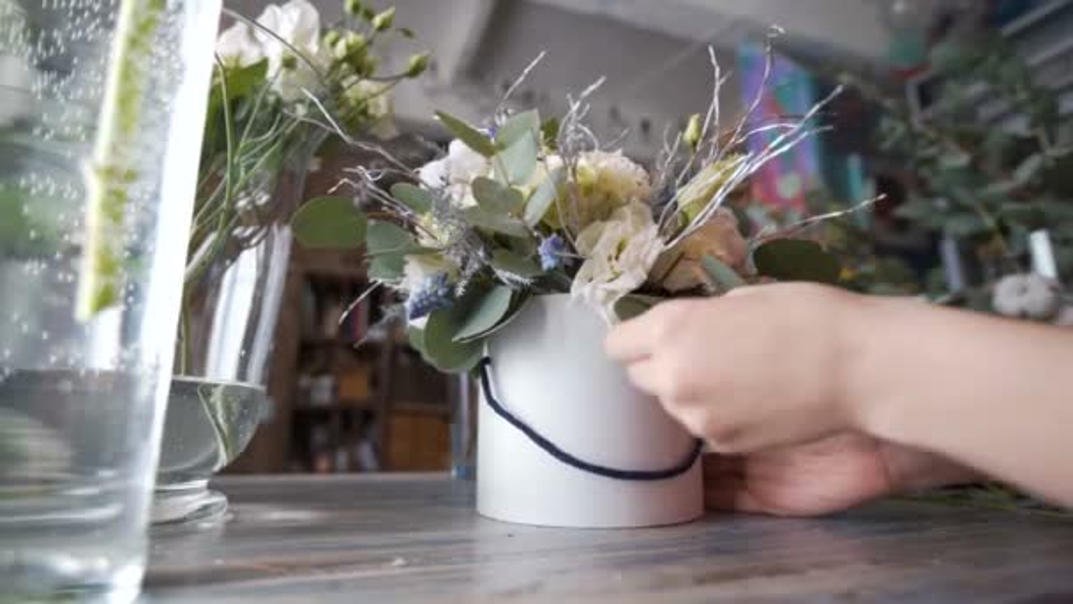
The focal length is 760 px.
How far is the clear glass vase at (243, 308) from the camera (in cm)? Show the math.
Opposite edges: (288, 154), (221, 514)
Actual span ~ 27.8 cm
Span in the image = sqrt((288 - 221)**2 + (514 - 154)**2) = 366 px
Distance = focal length * actual span / span in the image = 760 * 27.8 / 366 = 57.7 cm
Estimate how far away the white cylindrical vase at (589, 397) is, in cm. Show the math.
Opposite edges: (568, 294), (568, 527)
Actual span ~ 16.0 cm
Span in the image = 527 - 294 = 233 px
Distance = focal length * actual span / span in the image = 760 * 16.0 / 233 = 52.2 cm
